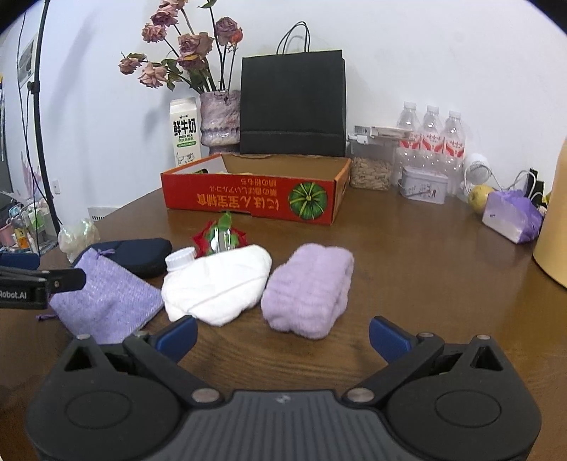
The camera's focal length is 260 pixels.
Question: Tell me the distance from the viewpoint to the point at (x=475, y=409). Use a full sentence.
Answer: The distance between the lens and the point at (x=475, y=409) is 1.6in.

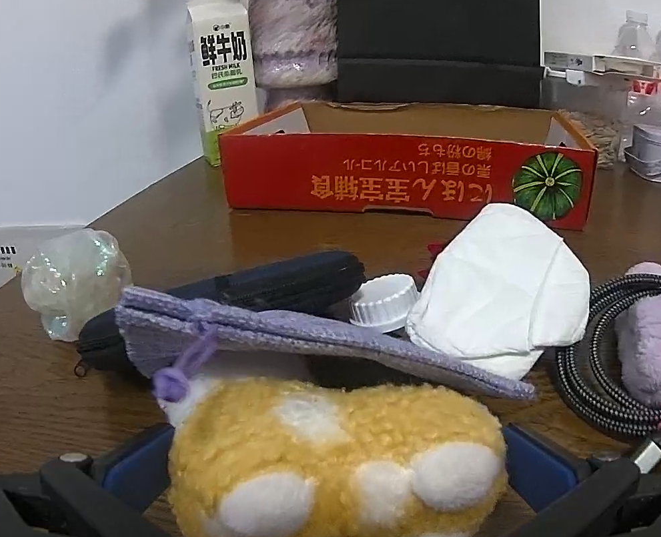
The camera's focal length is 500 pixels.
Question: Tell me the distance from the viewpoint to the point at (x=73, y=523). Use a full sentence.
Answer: The distance between the lens and the point at (x=73, y=523) is 2.9in.

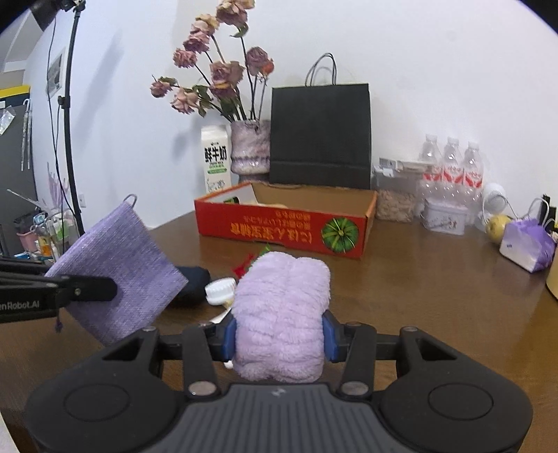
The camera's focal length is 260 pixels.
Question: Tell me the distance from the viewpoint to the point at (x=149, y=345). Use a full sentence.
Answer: The distance between the lens and the point at (x=149, y=345) is 2.9in.

